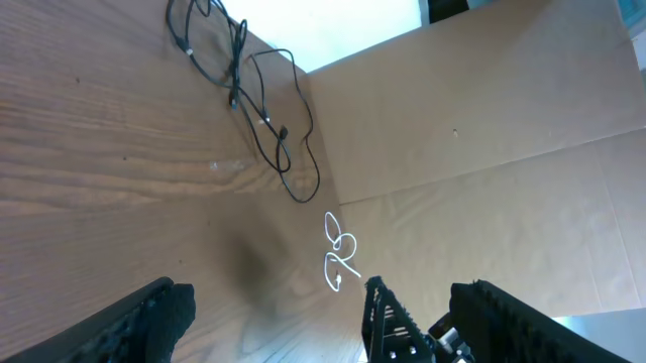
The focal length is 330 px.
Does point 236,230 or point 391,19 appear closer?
point 236,230

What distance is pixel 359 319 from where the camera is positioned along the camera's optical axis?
89.1cm

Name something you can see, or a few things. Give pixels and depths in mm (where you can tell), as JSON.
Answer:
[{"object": "brown cardboard wall", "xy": [485, 121], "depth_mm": 834}, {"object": "black cables", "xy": [237, 81]}, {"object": "small white cable", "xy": [340, 255]}]

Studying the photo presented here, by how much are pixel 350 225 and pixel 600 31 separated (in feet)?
2.50

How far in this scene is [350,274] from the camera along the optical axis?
0.92 metres

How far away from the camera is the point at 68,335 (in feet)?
0.20

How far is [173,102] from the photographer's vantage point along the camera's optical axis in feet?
1.43

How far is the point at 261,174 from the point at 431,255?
0.54 meters

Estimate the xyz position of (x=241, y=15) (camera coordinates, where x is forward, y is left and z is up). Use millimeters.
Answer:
(653, 168, 333)

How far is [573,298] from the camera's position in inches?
31.16

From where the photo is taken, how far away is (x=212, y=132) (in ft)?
1.63

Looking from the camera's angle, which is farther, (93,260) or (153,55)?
(153,55)

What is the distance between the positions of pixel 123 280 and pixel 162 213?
0.09 meters

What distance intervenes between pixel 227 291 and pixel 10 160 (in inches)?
10.79

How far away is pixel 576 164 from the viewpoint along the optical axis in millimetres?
777

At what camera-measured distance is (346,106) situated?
95.4 cm

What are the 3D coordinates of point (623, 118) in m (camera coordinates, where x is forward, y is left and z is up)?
(0.744, -0.684, 0.145)

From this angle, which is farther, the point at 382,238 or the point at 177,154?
the point at 382,238
